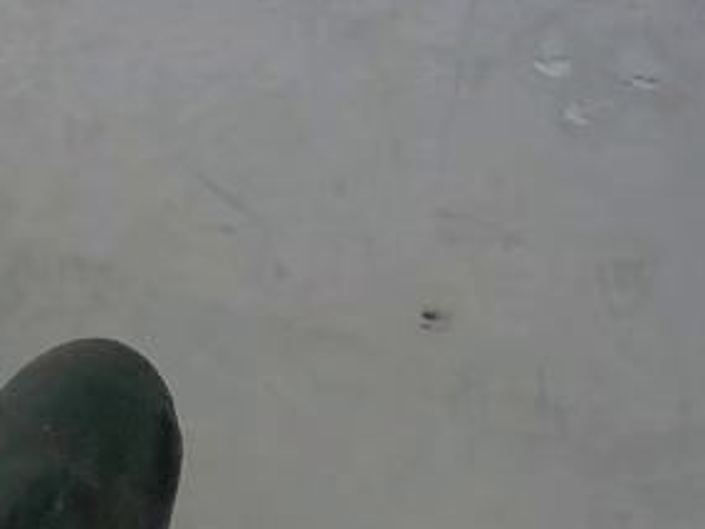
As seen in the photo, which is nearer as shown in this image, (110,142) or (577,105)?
(577,105)

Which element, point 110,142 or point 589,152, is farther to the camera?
point 110,142

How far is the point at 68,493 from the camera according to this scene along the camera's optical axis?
0.074m

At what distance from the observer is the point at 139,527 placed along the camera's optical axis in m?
0.090

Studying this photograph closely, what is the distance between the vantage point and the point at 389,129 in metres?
0.509

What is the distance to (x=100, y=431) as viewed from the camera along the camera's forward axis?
8.5 cm

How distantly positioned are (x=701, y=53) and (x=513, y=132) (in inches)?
3.62

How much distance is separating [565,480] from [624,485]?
3.2 centimetres

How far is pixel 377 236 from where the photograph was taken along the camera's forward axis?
52.8cm

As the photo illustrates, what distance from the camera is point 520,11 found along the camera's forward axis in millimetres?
468

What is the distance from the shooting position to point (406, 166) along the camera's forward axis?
1.674 feet

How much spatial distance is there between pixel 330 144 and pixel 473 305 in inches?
4.33

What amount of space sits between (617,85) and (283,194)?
7.22 inches

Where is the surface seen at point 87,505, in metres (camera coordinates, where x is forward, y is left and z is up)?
(0.076, 0.020, -0.018)

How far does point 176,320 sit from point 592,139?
0.263 metres

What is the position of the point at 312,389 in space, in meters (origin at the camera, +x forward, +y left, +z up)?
(0.569, 0.022, -0.071)

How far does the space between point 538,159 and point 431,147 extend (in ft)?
0.176

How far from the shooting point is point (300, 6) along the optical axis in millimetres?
512

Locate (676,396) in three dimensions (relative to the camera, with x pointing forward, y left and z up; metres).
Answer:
(0.485, -0.161, -0.065)

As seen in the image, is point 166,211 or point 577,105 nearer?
point 577,105

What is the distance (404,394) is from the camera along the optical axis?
0.547m
